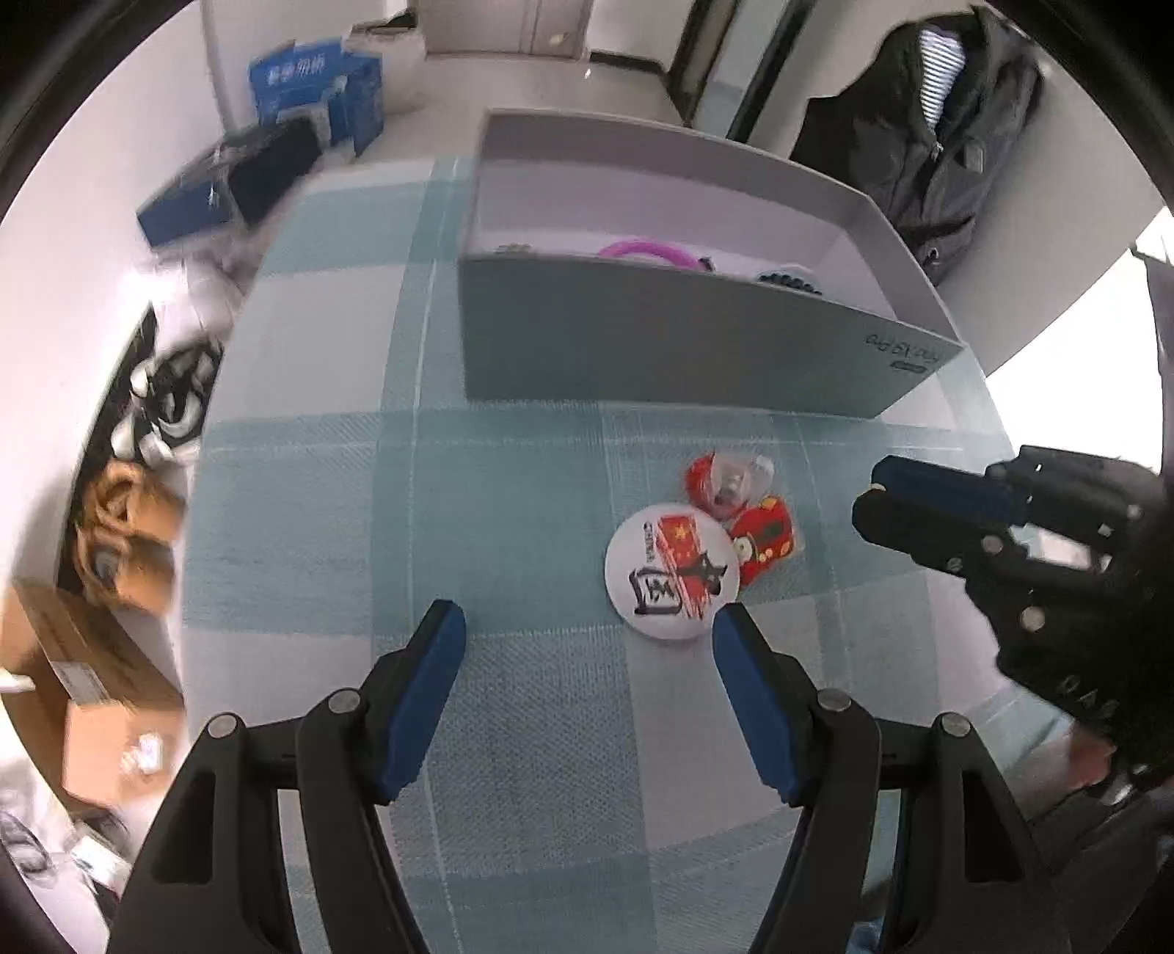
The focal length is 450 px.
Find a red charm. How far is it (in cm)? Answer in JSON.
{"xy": [762, 540], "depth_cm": 13.0}
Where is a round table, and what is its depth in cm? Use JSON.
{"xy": [307, 470], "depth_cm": 12.5}
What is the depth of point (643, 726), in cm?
12.0
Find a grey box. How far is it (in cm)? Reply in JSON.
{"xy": [660, 353], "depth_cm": 12.9}
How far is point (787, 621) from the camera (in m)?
0.139
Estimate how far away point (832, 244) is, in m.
0.182
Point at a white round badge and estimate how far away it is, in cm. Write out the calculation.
Position in the image: (671, 573)
Opposite edges: (672, 503), (672, 641)
Apparent size = 641 - 503 = 138 px
True size ≈ 4.2 cm
Depth = focal length × true size / apparent size = 450 × 4.2 / 138 = 13.7 cm
